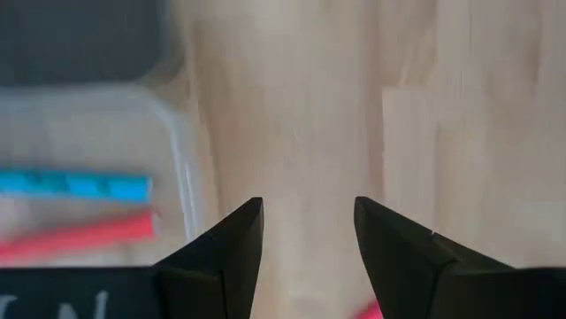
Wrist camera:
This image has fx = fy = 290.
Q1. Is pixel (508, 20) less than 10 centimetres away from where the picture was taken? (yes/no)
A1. no

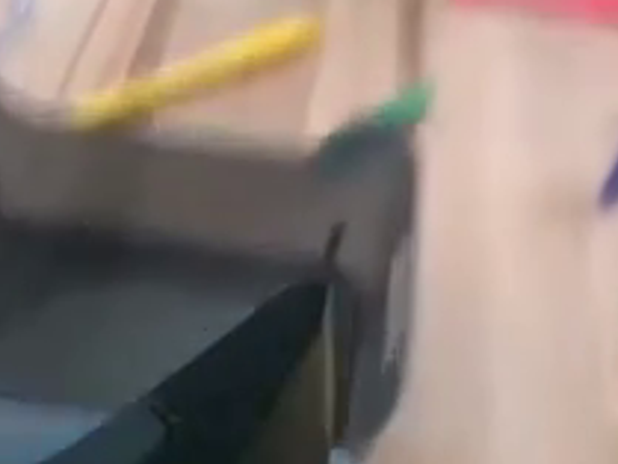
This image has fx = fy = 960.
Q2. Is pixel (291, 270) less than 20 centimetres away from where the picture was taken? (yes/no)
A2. no

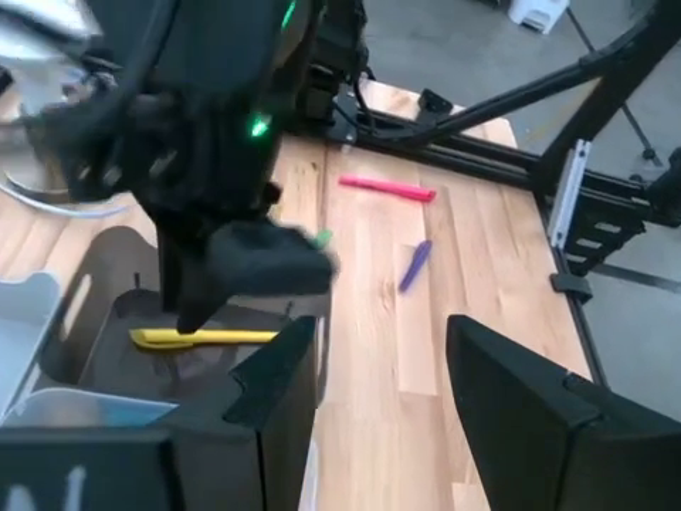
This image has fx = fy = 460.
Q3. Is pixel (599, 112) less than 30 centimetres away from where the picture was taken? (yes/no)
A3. no

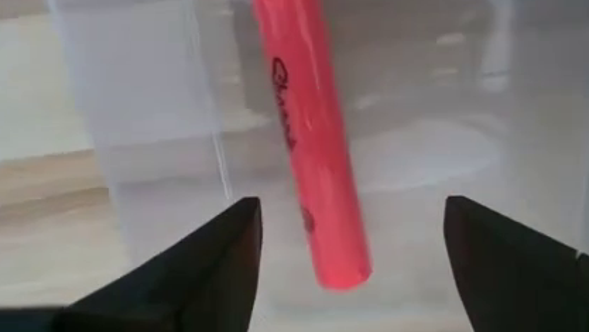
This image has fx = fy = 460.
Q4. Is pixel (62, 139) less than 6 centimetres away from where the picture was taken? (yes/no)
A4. no

